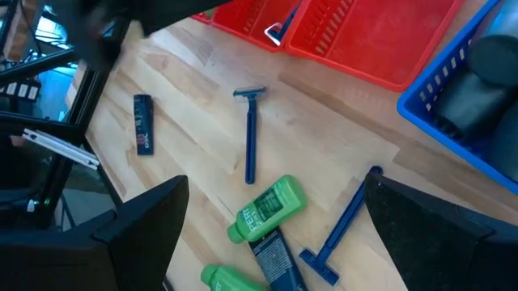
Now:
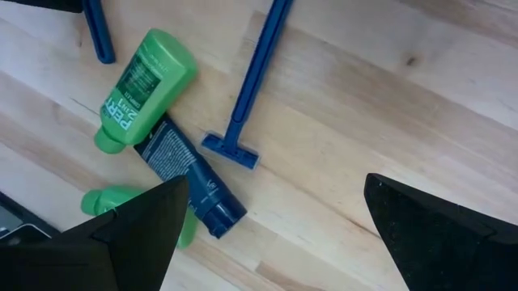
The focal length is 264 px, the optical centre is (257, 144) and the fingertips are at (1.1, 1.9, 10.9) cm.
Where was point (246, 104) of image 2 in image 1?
[337, 237]
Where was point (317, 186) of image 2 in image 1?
out of view
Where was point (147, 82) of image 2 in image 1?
[275, 206]
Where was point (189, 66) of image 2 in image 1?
[303, 202]
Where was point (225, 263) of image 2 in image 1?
out of view
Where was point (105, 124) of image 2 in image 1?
[238, 223]
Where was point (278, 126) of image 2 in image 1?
[358, 259]
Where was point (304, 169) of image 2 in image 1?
out of view
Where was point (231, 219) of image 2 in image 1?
out of view
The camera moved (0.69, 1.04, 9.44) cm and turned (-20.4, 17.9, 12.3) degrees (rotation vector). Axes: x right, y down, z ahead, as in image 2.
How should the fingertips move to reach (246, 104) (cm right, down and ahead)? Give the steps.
In image 1: (337, 237)
Lens distortion: small
Corrected for the turn = (337, 237) rotated by (20.4, -17.9, -12.3) degrees = (257, 129)
Parallax in y = 129 - 104 = 25 px
Pixels from centre = 129 - 144 = -15 px
Depth = (focal length * move down - pixels from centre * move ahead) / parallax = (264 * 1.04 - (-15) * 9.44) / 25 = (274.56 - (-141.6)) / 25 = 416.16 / 25 = 16.6 cm
Right of the camera = (x - centre x) * depth / focal length = (246 - 257) * 16.6 / 264 = -0.7 cm
Down from the camera = (y - centre y) * depth / focal length = (104 - 144) * 16.6 / 264 = -2.5 cm
Offset = (right, down, depth) - fingertips = (-0.7, -2.5, 16.6) - (1.1, 1.9, 10.9) = (-1.8, -4.4, 5.7) cm
Is that point where the fingertips would close? no
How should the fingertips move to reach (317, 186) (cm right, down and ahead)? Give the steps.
In image 1: out of view, so can't triangulate
Depth by eye ≈ 17.8 cm
Right of the camera = (x - centre x) * depth / focal length = (317 - 257) * 17.8 / 264 = 4.0 cm
Down from the camera = (y - centre y) * depth / focal length = (186 - 144) * 17.8 / 264 = 2.8 cm
Offset = (right, down, depth) - fingertips = (4.0, 2.8, 17.8) - (1.1, 1.9, 10.9) = (2.9, 0.9, 6.9) cm
Is that point where the fingertips would close? no
